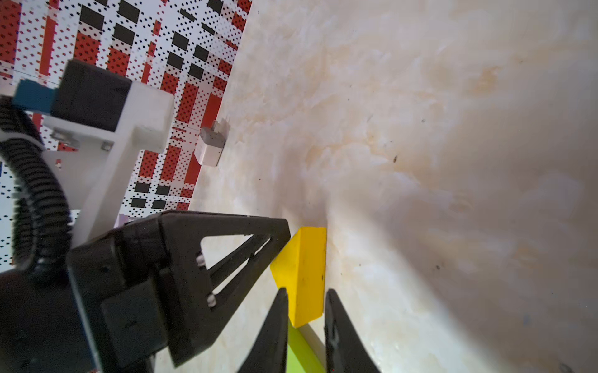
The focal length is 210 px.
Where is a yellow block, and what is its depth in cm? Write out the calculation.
Pixel: (297, 267)
Endpoints: (273, 276), (324, 278)
Apparent span = √((324 − 273)² + (278 − 276)²) = 51 px
Physical span ≈ 3.7 cm
Depth = focal length × physical span ÷ apparent span = 210 × 3.7 ÷ 51 = 15.2 cm
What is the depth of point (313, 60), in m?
0.202
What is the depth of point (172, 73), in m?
0.358
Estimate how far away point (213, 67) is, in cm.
39.0
